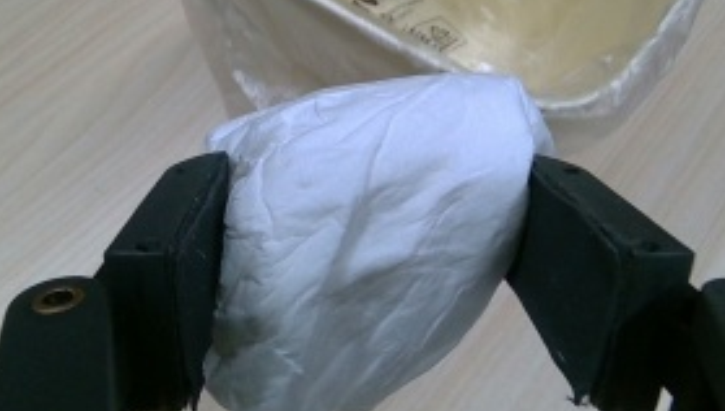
(1) How far off is the point at (300,128) from whoever took this picture in m? Digits only.
Solution: 0.092
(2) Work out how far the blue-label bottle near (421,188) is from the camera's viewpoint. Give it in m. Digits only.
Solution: Not in frame
(3) What's the z-distance of the crumpled white paper wad near (372,248) from the camera in m? Digits only.
Solution: 0.089
